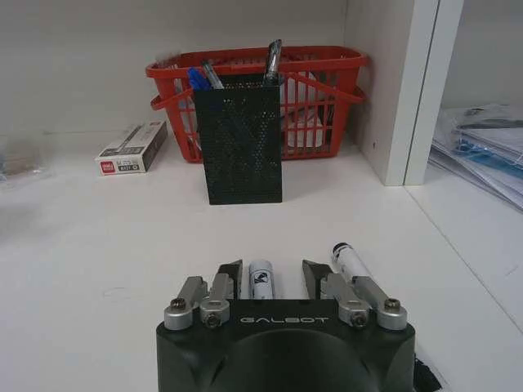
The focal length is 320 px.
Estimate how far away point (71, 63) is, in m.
0.498
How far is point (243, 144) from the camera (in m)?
0.281
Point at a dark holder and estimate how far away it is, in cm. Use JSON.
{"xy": [239, 116], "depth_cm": 26.8}
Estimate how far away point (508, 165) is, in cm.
30.0
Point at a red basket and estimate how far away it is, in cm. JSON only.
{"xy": [319, 91], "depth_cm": 34.3}
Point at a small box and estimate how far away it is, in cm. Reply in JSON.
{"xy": [131, 153], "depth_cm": 38.8}
